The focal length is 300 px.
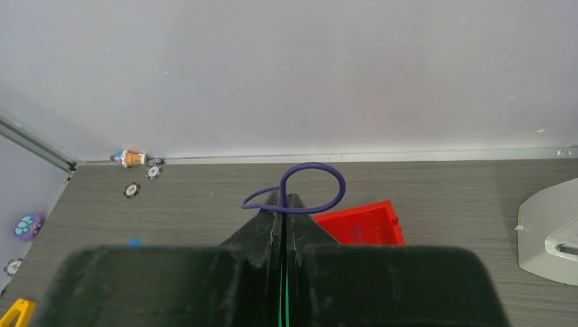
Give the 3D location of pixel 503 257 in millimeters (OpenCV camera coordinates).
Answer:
(307, 135, 421)

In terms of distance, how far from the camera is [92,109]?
580mm

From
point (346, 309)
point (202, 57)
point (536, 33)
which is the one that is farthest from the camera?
point (202, 57)

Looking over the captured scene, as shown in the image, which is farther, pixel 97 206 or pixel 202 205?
pixel 97 206

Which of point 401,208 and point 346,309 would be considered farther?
point 401,208

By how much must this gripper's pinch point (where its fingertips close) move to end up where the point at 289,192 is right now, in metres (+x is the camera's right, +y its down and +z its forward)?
(0.000, 0.037, 0.418)

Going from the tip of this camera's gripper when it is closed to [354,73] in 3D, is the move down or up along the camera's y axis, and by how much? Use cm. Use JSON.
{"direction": "up", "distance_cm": 14.7}

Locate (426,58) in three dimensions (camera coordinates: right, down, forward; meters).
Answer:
(0.177, -0.139, 0.382)

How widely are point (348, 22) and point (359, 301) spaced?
1.247ft

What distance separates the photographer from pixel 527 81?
1.279ft

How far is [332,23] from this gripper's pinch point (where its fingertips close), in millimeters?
289

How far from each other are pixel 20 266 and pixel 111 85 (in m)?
0.472

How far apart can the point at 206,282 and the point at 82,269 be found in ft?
0.046

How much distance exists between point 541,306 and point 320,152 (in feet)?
1.315

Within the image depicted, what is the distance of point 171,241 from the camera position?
57.5cm

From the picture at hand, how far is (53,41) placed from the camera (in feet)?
1.458

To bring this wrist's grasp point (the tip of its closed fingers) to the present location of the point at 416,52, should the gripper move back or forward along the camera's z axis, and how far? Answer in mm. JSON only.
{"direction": "forward", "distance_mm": 228}

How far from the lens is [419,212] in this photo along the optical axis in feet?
1.589

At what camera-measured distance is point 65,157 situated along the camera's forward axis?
2.556ft

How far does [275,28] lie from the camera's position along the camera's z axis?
0.376 meters

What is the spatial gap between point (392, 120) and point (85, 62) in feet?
1.681

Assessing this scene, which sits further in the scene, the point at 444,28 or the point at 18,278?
the point at 18,278

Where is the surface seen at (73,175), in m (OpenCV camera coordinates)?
(-0.558, 0.028, 0.751)

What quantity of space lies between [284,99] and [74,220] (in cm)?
56.8

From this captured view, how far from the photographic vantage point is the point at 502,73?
0.386 m

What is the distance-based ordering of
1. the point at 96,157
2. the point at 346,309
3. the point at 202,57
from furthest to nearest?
the point at 96,157, the point at 202,57, the point at 346,309

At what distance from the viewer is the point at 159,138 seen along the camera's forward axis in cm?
64.0
